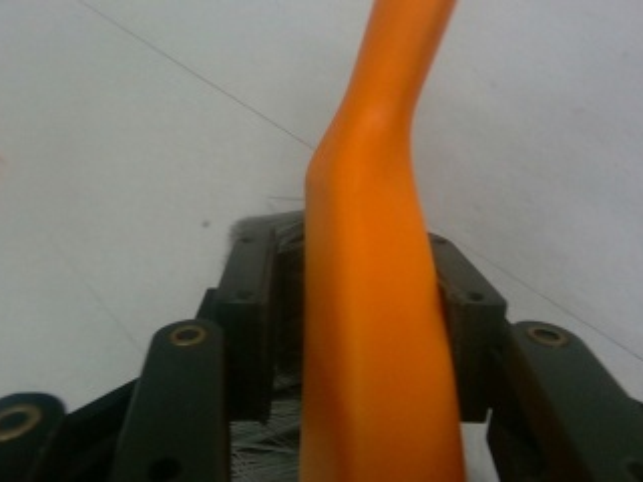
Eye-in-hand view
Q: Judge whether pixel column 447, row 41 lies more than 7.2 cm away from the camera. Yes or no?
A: Yes
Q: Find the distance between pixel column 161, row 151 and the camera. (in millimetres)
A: 176 mm
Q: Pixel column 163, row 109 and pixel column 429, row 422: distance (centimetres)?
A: 16.9 cm
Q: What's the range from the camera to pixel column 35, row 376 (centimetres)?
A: 14.1 cm
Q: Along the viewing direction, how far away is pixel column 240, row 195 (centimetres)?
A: 16.1 cm
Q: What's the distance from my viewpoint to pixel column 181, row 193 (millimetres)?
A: 165 mm
